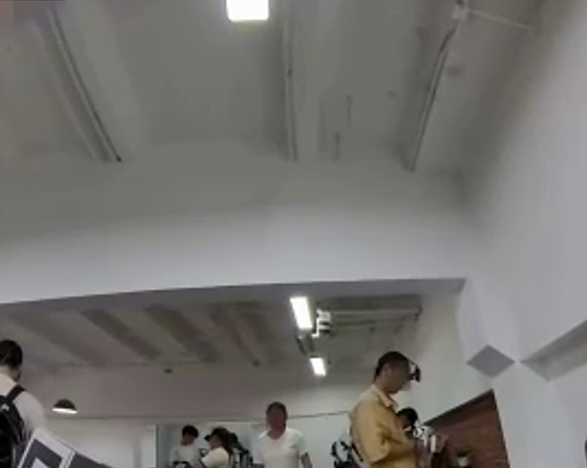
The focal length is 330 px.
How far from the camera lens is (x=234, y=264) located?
2.24m

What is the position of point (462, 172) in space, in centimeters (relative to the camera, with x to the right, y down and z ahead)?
(135.7, -57.3, 257.9)

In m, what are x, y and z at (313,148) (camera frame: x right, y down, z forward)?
(0.134, -0.663, 2.696)

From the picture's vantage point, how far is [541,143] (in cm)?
143.0

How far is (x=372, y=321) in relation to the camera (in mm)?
4490

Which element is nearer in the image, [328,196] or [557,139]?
[557,139]

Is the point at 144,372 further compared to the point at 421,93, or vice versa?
the point at 144,372

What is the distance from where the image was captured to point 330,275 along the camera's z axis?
2.11 m

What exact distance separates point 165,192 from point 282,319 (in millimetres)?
3389

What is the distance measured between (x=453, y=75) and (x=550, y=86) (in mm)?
714

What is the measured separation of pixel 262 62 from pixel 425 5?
1098mm

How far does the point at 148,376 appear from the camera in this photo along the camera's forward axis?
687.2 centimetres

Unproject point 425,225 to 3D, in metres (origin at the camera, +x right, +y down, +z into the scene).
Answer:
(0.922, -0.088, 2.291)

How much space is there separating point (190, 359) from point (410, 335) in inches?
180.72

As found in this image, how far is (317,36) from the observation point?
2.09 metres

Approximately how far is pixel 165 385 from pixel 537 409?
23.067 ft

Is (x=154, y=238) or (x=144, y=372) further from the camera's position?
(x=144, y=372)

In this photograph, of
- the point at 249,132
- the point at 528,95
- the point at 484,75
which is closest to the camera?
the point at 528,95

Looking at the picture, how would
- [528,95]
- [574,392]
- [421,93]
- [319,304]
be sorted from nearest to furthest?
[574,392] < [528,95] < [421,93] < [319,304]

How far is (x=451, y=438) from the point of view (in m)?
2.97

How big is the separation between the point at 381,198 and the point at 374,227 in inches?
11.02

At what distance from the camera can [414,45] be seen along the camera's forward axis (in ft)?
6.72

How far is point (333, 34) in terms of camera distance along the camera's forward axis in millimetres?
2066
